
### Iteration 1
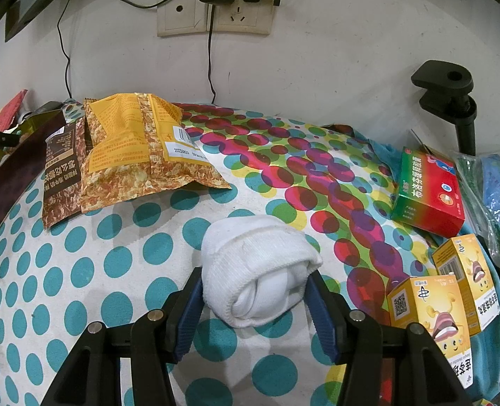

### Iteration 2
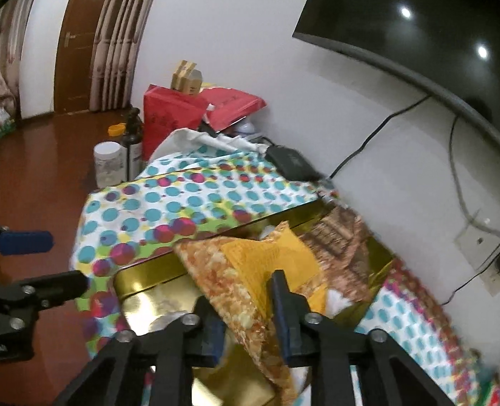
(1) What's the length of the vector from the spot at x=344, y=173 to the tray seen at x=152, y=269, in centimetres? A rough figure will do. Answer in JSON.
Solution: {"estimate_cm": 45}
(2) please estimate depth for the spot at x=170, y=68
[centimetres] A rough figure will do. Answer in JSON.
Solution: {"estimate_cm": 114}
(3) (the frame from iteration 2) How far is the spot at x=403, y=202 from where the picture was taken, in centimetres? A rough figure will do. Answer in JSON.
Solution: {"estimate_cm": 37}
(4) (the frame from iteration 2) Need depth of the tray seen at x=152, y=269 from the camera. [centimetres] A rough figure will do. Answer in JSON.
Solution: {"estimate_cm": 17}
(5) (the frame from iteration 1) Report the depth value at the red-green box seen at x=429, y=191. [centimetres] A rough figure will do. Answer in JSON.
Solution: {"estimate_cm": 15}
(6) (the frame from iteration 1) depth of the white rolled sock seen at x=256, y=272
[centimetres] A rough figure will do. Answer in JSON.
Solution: {"estimate_cm": 8}
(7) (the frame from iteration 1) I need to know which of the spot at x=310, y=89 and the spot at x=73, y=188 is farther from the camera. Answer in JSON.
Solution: {"estimate": "spot at x=310, y=89"}
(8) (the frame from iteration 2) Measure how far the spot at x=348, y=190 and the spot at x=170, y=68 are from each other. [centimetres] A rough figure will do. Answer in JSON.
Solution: {"estimate_cm": 130}
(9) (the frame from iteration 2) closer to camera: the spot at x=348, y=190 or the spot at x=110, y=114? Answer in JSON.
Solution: {"estimate": "spot at x=348, y=190"}
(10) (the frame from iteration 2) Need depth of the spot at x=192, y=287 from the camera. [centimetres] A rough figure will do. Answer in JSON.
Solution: {"estimate_cm": 21}
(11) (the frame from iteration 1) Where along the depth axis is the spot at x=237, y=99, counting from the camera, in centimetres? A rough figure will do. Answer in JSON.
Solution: {"estimate_cm": 29}
